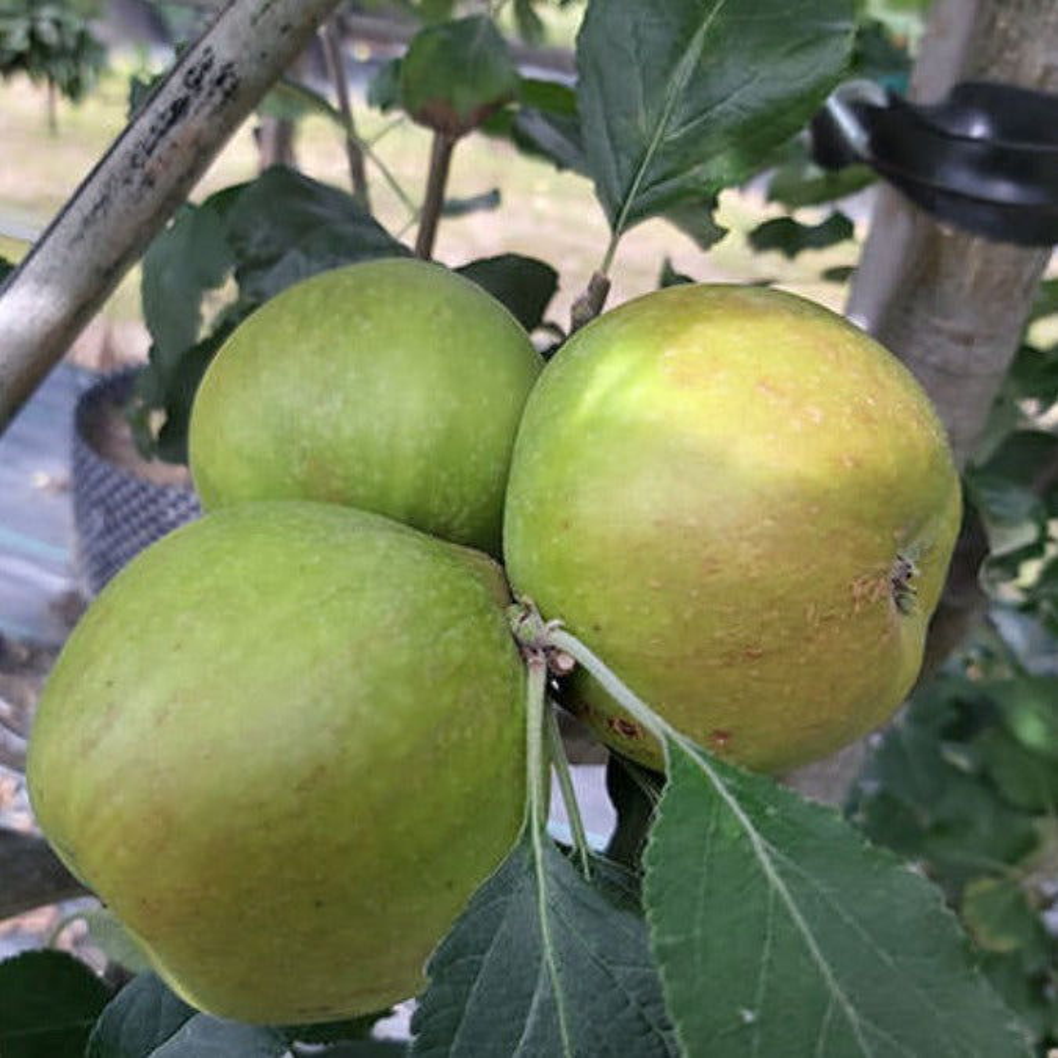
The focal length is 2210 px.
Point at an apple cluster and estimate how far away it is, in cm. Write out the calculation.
Location: (398, 579)
Endpoints: (54, 836), (906, 372)
Apparent size = √((906 - 54)² + (836 - 372)²) = 970 px
Actual size ≈ 15.7 cm
Depth = focal length · actual size / apparent size = 2210 · 15.7 / 970 = 35.8 cm
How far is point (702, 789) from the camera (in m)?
0.351
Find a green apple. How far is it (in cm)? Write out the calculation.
Location: (287, 756)
Endpoints: (212, 1010), (358, 511)
Apparent size = √((358 - 212)² + (1010 - 511)²) = 520 px
Actual size ≈ 8.3 cm
Depth = focal length · actual size / apparent size = 2210 · 8.3 / 520 = 35.3 cm
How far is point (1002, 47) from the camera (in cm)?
49.8
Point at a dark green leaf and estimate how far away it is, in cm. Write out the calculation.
Location: (298, 232)
Endpoints: (229, 239), (380, 224)
Apparent size = √((380 - 229)² + (239 - 224)²) = 152 px
Actual size ≈ 3.7 cm
Depth = focal length · actual size / apparent size = 2210 · 3.7 / 152 = 53.8 cm
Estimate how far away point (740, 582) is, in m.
0.351
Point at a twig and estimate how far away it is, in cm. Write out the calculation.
Location: (345, 110)
Endpoints: (328, 19), (365, 209)
Apparent size = √((365 - 328)² + (209 - 19)²) = 194 px
Actual size ≈ 6.4 cm
Depth = focal length · actual size / apparent size = 2210 · 6.4 / 194 = 72.9 cm
